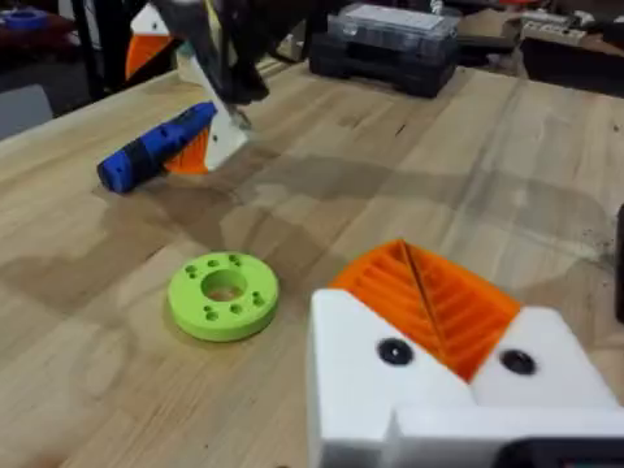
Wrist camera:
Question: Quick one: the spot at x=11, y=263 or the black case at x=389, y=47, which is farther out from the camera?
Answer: The black case at x=389, y=47

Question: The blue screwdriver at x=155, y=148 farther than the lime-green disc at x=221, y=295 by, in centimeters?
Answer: 13.9 centimetres

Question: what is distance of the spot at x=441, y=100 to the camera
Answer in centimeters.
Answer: 78.8 centimetres

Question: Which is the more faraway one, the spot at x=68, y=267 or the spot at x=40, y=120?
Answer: The spot at x=40, y=120

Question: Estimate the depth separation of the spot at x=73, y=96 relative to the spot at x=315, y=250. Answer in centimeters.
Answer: 225.7 centimetres

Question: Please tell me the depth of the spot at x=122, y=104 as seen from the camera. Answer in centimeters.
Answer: 70.3 centimetres

